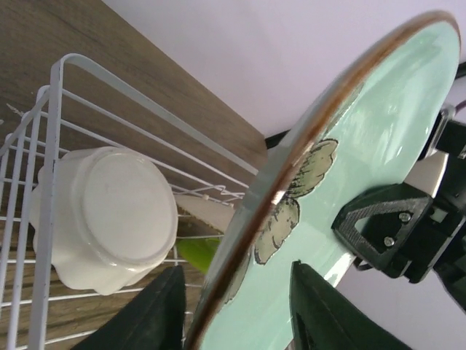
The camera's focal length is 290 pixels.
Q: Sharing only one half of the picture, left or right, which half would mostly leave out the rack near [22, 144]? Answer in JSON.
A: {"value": "right"}
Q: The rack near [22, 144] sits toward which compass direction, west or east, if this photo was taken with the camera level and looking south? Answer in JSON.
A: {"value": "east"}
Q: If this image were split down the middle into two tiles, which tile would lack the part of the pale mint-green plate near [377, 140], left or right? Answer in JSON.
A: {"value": "left"}
